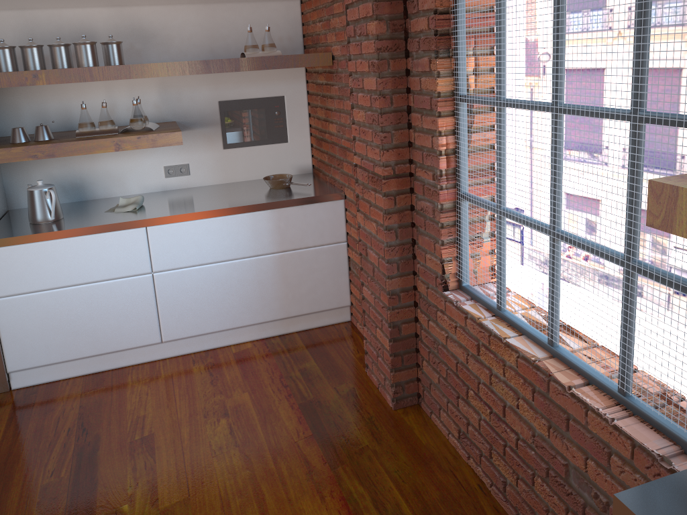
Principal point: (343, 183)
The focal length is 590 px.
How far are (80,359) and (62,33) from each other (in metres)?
1.96

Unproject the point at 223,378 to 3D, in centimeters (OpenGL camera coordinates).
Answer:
(-66, -107, -324)

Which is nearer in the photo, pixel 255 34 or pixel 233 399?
pixel 233 399

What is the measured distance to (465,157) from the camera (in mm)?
2280

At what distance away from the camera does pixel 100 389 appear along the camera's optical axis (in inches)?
126

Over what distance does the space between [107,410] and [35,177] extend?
158 centimetres

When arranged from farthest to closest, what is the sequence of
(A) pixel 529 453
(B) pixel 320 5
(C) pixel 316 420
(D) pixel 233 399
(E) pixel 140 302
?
(B) pixel 320 5 → (E) pixel 140 302 → (D) pixel 233 399 → (C) pixel 316 420 → (A) pixel 529 453

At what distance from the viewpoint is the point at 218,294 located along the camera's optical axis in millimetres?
3503

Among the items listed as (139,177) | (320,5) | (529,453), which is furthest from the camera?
(139,177)

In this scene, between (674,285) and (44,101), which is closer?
(674,285)

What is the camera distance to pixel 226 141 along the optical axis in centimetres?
406

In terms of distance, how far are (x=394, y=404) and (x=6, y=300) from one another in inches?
83.0

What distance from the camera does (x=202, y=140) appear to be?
401cm

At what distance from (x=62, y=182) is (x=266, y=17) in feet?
5.60

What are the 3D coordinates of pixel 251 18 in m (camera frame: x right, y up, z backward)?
(-0.61, 1.11, -3.96)

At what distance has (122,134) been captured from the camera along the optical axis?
3346 millimetres

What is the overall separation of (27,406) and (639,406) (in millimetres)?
2918

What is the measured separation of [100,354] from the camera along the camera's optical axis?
3350mm

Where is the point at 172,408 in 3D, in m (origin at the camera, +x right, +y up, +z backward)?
(-0.87, -1.14, -2.99)

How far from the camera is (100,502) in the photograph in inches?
93.3

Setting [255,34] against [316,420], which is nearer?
[316,420]

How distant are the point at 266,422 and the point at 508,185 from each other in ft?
16.1

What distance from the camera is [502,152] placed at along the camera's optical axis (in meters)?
2.03
